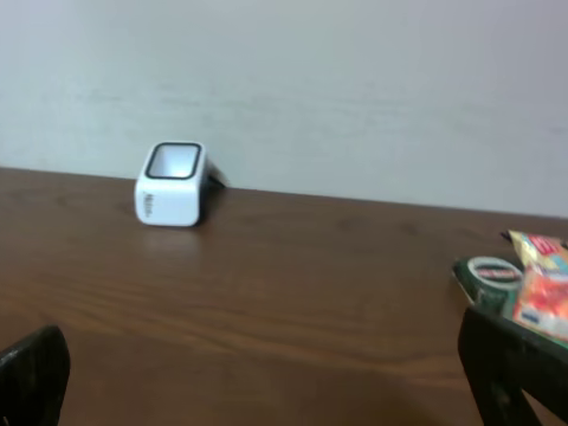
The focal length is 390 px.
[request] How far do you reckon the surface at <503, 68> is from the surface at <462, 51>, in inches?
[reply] 2.3 inches
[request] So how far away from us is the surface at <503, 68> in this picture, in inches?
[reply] 20.2 inches
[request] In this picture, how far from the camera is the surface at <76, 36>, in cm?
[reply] 55.0 centimeters
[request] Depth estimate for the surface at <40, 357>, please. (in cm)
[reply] 7.9 centimeters
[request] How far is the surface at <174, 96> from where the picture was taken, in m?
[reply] 0.574 meters
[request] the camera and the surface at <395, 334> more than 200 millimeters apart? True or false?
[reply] true
